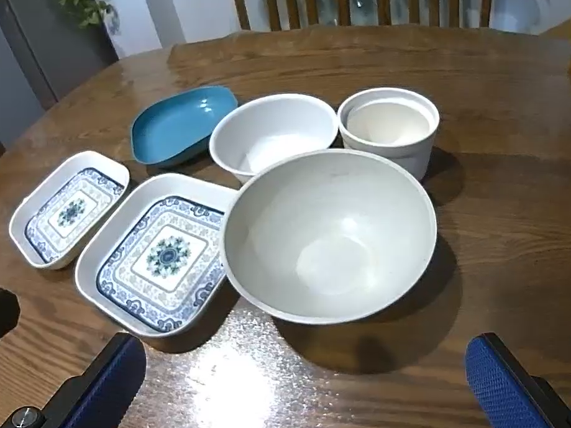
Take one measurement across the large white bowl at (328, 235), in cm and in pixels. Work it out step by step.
Physical size ≈ 14.0 cm
Edges: (223, 236), (436, 236)
Size in the image = 436 − 223 = 213 px
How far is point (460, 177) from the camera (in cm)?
33.2
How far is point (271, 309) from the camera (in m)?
0.21
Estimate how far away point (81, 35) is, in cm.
116.2
